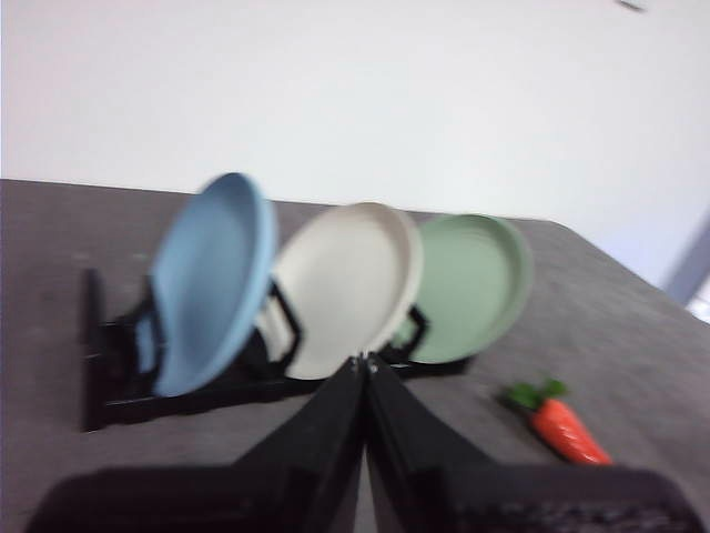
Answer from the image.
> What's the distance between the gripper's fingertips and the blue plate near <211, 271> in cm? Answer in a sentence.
The Euclidean distance from the gripper fingertips to the blue plate near <211, 271> is 36.7cm.
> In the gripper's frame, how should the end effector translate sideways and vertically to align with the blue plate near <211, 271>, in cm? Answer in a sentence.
In the tool frame, pointing the fingers straight at the blue plate near <211, 271> calls for a shift of 14.1cm to the left and 9.7cm down.
